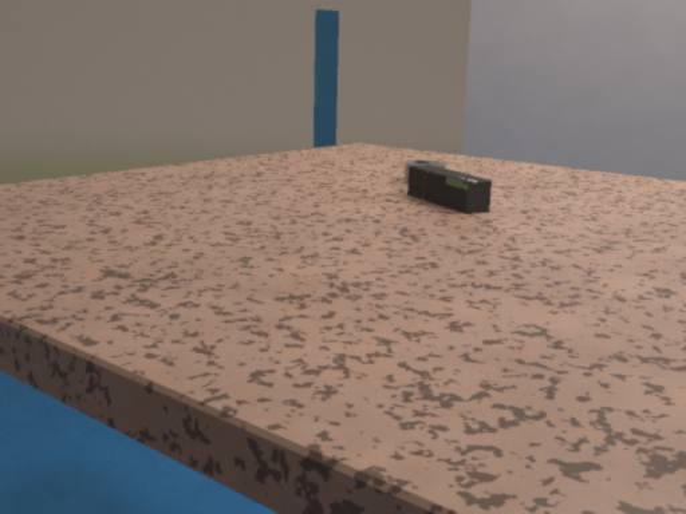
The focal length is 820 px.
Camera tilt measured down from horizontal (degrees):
14
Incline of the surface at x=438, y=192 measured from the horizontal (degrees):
90
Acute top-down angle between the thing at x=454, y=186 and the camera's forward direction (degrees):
27
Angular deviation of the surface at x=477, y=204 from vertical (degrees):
0
